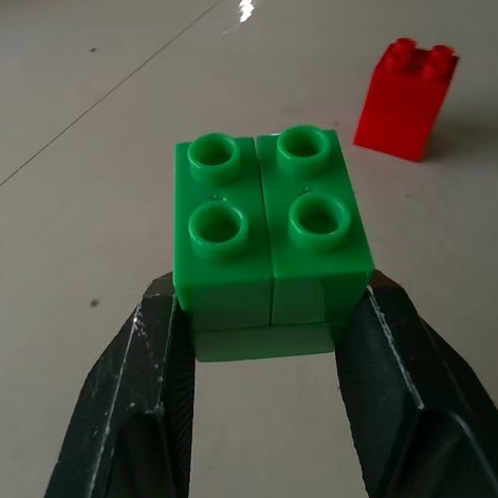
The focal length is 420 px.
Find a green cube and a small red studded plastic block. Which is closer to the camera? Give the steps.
Green cube: pixel (221, 245), depth: about 7.0 cm
Small red studded plastic block: pixel (411, 76), depth: about 16.7 cm
Depths: 7.0 < 16.7
Answer: green cube
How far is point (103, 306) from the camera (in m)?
0.14
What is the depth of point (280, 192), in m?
0.08
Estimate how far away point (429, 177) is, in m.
0.18
